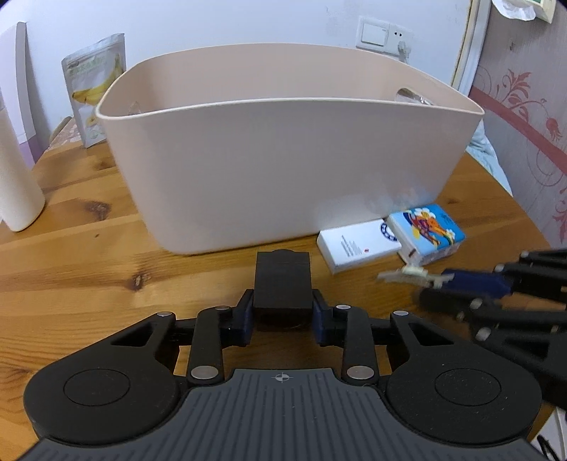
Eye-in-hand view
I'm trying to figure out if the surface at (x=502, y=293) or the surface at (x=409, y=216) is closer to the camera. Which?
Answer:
The surface at (x=502, y=293).
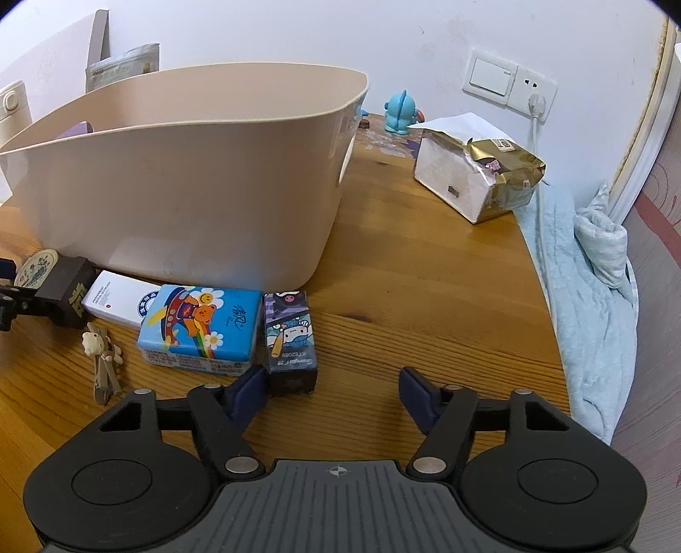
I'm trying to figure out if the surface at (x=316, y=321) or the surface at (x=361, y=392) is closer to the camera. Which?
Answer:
The surface at (x=361, y=392).
